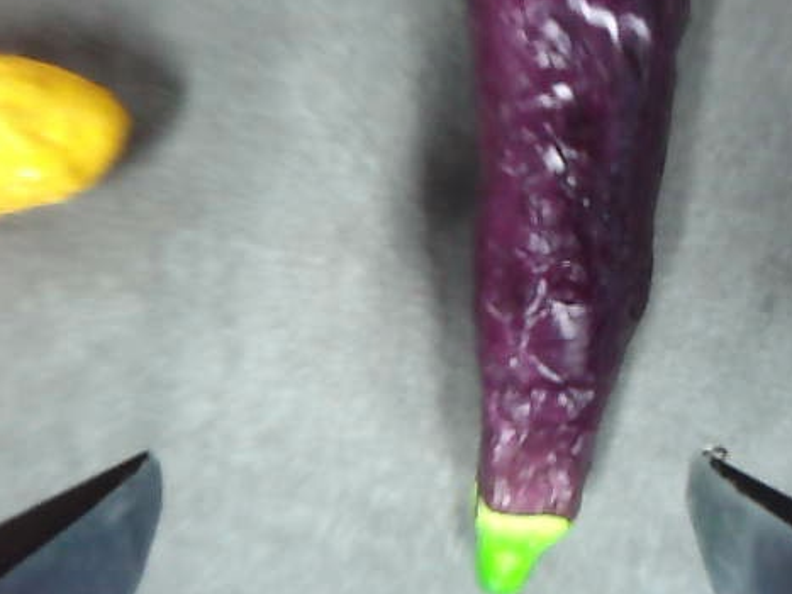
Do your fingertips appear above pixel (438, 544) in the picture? yes
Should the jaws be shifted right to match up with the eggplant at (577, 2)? yes
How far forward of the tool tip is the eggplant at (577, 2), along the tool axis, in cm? 2.5
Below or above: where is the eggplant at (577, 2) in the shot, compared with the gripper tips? above
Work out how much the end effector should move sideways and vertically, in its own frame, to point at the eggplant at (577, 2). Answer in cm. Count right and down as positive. (2.4, -7.6)
